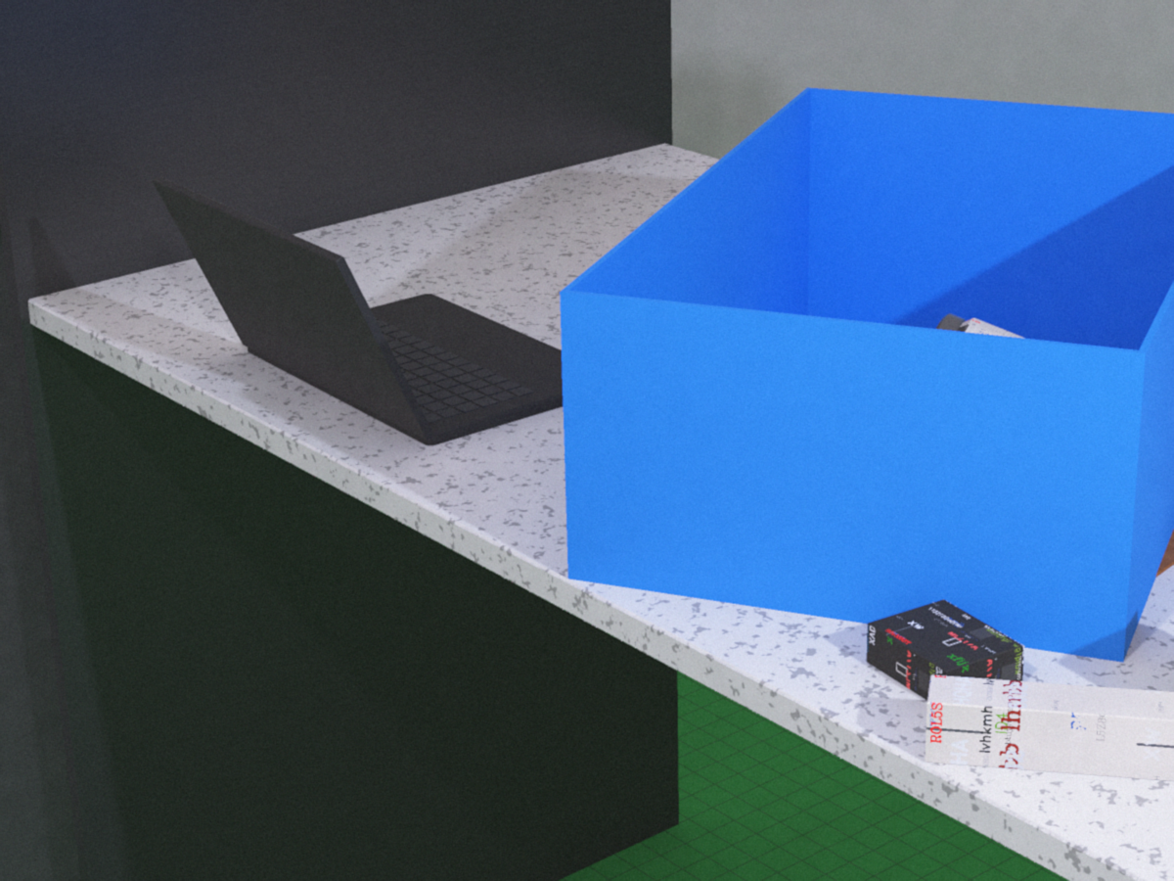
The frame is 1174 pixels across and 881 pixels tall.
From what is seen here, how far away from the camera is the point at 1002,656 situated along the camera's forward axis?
5.034 ft

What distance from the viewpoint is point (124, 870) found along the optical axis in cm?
260.7

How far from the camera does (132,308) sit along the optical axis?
2298 millimetres

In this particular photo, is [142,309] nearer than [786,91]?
Yes

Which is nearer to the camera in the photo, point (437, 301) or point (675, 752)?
point (437, 301)

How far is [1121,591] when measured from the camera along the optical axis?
1562mm

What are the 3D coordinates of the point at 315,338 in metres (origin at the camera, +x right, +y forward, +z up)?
(-0.230, 2.001, 0.087)

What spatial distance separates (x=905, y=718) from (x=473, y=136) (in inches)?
49.80

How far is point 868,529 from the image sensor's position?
161.4 cm

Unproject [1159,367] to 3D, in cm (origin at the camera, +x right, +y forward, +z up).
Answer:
(38.1, 157.4, 4.9)

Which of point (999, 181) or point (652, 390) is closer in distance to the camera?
point (652, 390)

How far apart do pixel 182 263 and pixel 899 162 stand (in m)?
0.758

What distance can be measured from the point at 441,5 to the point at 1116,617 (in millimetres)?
1247

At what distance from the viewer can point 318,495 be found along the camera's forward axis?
2.630 meters

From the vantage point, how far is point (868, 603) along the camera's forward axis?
5.365ft

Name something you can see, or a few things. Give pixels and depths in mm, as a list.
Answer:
- laptop [342, 341]: 1951 mm

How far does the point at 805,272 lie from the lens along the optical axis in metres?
2.201

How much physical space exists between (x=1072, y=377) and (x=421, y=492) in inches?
22.45
